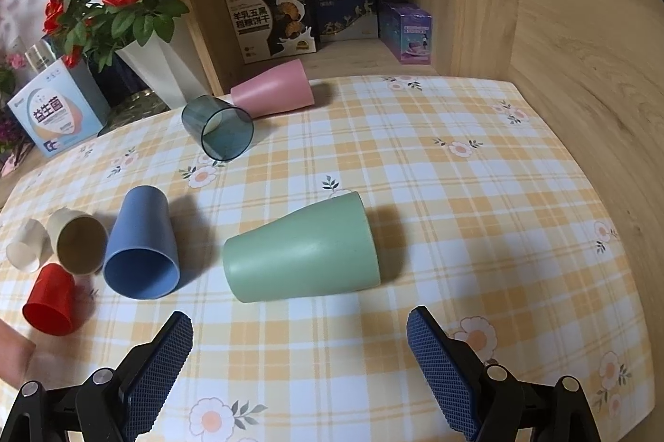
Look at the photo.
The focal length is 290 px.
### Is the green cup at column 319, row 249 wider than 40 millimeters across?
yes

### If the blue cup at column 142, row 268 stays put, which way does the pink cup at column 282, row 88 go to reach it, right or left?
left

### right or left: where does the blue cup at column 142, row 268 have to go to get to the green cup at column 319, row 249?
right

